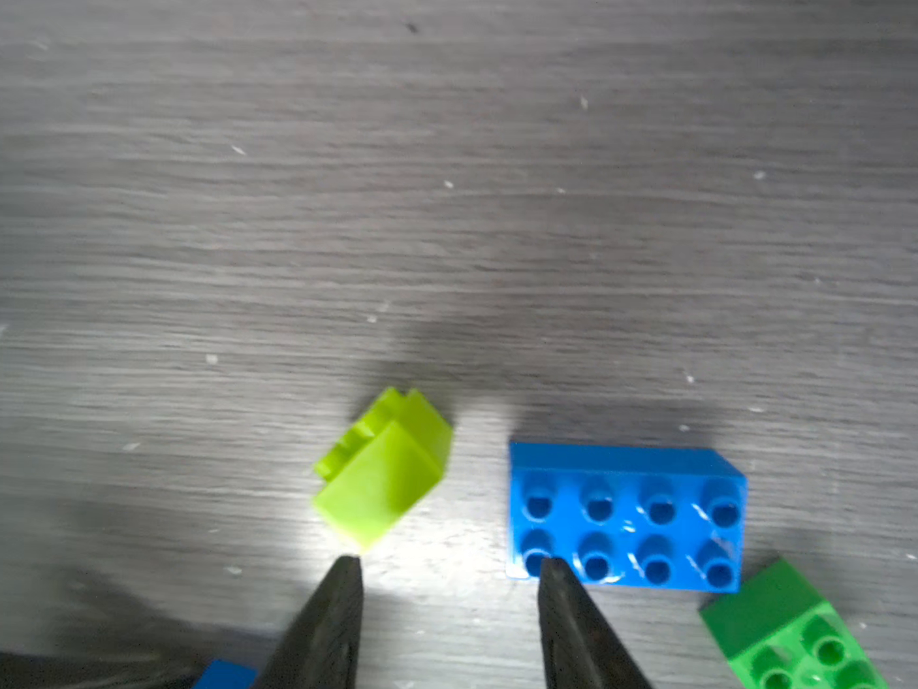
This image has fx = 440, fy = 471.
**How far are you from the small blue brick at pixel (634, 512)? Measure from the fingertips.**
The distance from the fingertips to the small blue brick at pixel (634, 512) is 5.2 cm.

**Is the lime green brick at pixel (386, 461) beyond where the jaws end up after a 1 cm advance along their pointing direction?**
Yes.

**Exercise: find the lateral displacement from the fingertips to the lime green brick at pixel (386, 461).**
I need to move sideways to line up with the lime green brick at pixel (386, 461), and the move is 2.1 cm to the left.

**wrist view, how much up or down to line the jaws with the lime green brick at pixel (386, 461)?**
For the arm to point straight at the lime green brick at pixel (386, 461), its up/down shift in the gripper's own frame is 0.6 cm up.

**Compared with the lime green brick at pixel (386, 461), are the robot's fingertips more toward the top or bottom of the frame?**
The robot's fingertips are nearer the bottom of the frame than the lime green brick at pixel (386, 461).

